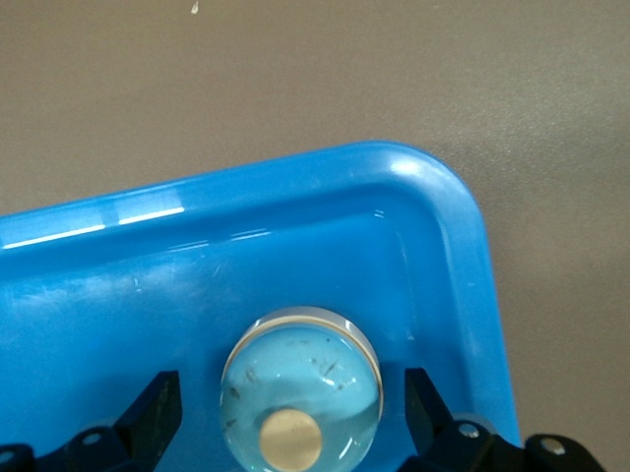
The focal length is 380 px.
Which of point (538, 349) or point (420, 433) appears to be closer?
point (420, 433)

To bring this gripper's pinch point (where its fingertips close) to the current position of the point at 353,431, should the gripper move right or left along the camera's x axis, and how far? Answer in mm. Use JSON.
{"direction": "right", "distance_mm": 23}

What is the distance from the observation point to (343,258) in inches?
6.16

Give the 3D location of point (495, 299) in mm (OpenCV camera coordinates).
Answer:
(58, 20, 124)

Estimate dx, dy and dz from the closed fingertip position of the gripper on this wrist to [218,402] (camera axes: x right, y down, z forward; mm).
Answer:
(-32, 12, 1)

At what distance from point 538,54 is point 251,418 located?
0.172m

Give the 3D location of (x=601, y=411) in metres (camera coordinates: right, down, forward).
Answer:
(0.116, 0.071, 0.155)

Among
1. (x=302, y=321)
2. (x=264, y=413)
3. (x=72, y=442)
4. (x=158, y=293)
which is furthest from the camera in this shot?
(x=158, y=293)

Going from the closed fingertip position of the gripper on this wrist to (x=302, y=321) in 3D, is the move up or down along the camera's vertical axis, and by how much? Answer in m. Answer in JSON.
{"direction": "up", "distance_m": 0.028}

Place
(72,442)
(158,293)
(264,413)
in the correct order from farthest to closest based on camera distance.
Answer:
(158,293)
(264,413)
(72,442)

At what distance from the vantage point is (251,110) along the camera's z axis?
0.520ft

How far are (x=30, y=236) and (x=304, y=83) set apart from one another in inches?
4.63

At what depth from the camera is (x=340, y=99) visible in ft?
0.509

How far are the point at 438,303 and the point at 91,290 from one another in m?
0.146

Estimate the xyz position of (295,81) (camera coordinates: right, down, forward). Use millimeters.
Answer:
(-9, -64, 156)

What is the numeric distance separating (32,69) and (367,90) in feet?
0.478

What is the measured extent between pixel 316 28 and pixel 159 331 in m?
0.144

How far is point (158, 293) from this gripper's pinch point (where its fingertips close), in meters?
0.068

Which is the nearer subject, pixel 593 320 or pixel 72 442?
pixel 72 442

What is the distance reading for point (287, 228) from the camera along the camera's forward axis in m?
0.156

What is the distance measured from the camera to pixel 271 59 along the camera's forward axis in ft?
0.513

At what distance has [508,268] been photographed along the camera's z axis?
0.505 ft

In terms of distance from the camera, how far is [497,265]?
0.154 metres

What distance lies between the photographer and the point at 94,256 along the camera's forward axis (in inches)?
6.13

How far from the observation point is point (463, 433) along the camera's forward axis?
10.3cm

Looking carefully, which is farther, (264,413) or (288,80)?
(288,80)

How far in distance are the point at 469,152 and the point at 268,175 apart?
8.3 cm
